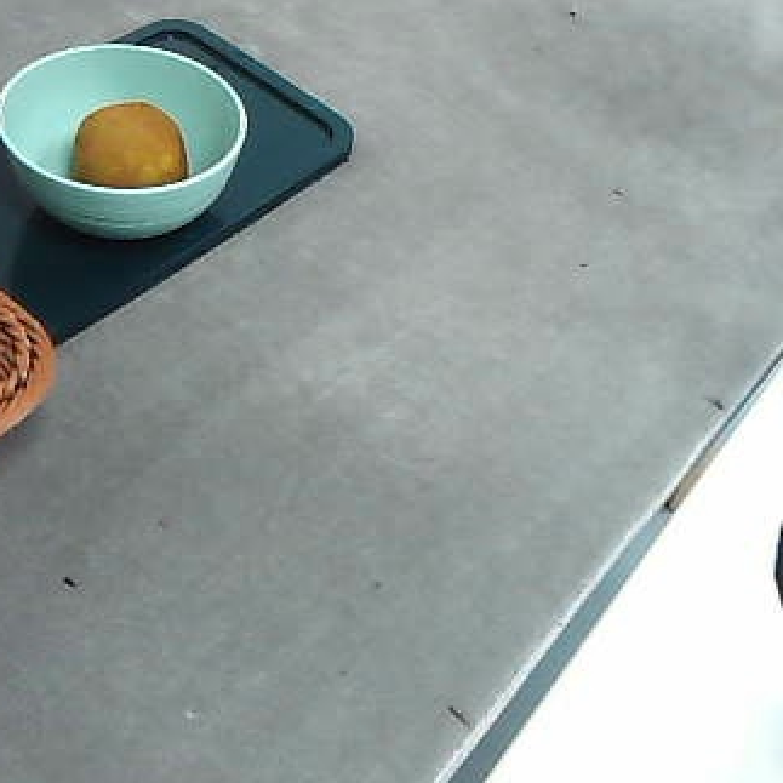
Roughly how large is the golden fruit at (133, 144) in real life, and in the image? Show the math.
Real size ≈ 5.3 cm
Edge pixels: (76, 144), (185, 144)
Size in pixels = 185 - 76 = 109 px
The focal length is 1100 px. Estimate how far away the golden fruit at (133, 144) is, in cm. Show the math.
Distance = focal length · real size / size in pixels = 1100 · 5.3 / 109 = 53.5 cm
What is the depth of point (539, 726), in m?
0.422
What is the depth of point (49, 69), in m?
0.568
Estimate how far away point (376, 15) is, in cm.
75.4
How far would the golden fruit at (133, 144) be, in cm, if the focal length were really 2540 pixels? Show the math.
Distance = focal length · real size / size in pixels = 2540 · 5.3 / 109 = 123.5 cm
